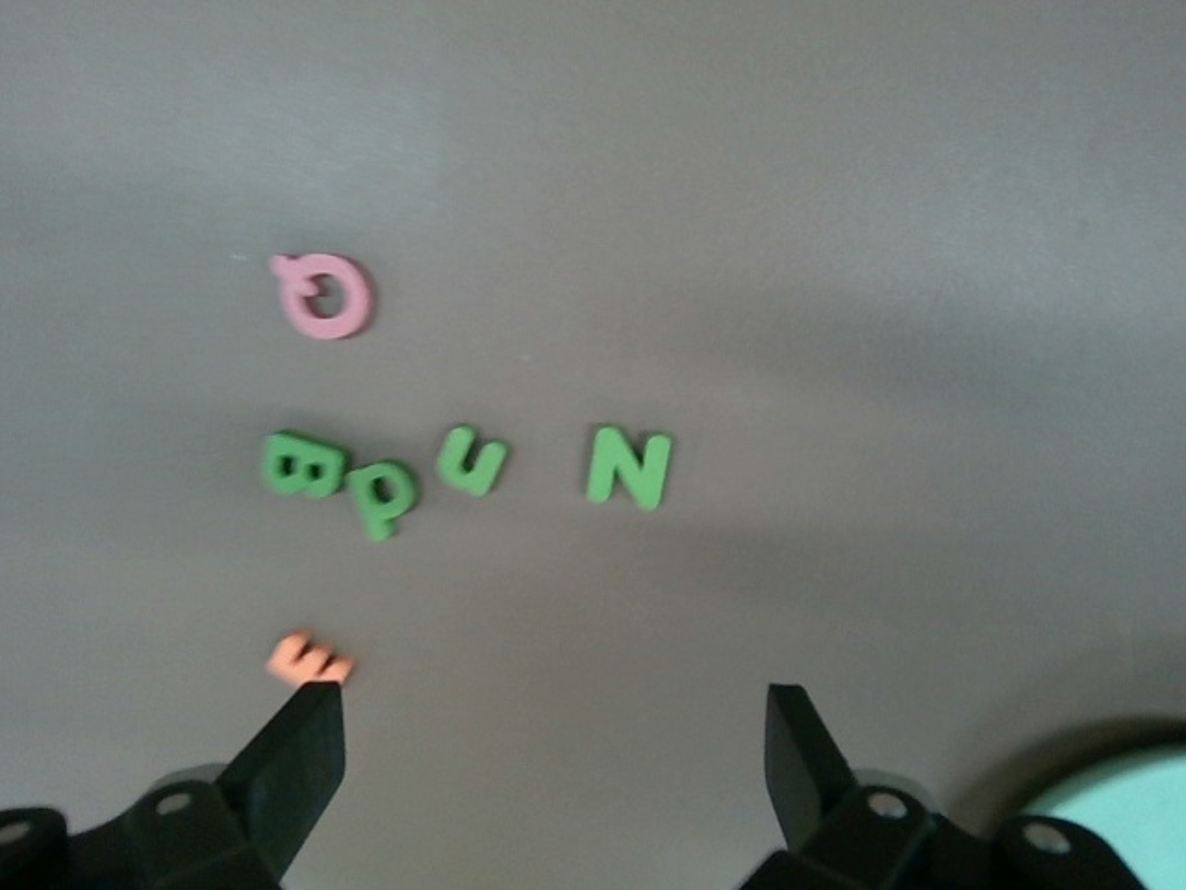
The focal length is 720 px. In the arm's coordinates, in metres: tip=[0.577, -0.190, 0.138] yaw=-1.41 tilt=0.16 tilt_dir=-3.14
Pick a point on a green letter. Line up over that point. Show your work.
Green letter: at (616, 462)
Going straight down, the gripper lands at: (583, 514)
Gap right in the image ~ 0.015 m
Gap up in the image ~ 0.024 m
Image right, in the arm's axes = (cos(yaw), sin(yaw)) = (cos(-1.41), sin(-1.41)) = (0.160, -0.987)
Image up, in the arm's axes = (-sin(yaw), cos(yaw)) = (0.987, 0.160)
Move = gap right * image right + gap up * image up = 0.015 * (0.160, -0.987) + 0.024 * (0.987, 0.160) = (0.026, -0.011) m
Goal = tip + move = (0.577, -0.190) + (0.026, -0.011) = (0.603, -0.201) m
Length of the move = sqrt(0.026**2 + (-0.011)**2) = 0.028 m
Lined up to begin with (within 0.02 m)? 0.028 >= 0.02, so no
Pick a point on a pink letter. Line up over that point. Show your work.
Pink letter: at (299, 273)
Going straight down, the gripper lands at: (583, 514)
Gap right in the image ~ -0.106 m
Gap up in the image ~ 0.101 m
Image right, in the arm's axes = (cos(yaw), sin(yaw)) = (cos(-1.41), sin(-1.41)) = (0.160, -0.987)
Image up, in the arm's axes = (-sin(yaw), cos(yaw)) = (0.987, 0.160)
Move = gap right * image right + gap up * image up = -0.106 * (0.160, -0.987) + 0.101 * (0.987, 0.160) = (0.083, 0.121) m
Goal = tip + move = (0.577, -0.190) + (0.083, 0.121) = (0.660, -0.069) m
Length of the move = sqrt(0.083**2 + 0.121**2) = 0.147 m
Lined up to begin with (within 0.02 m)? 0.147 >= 0.02, so no
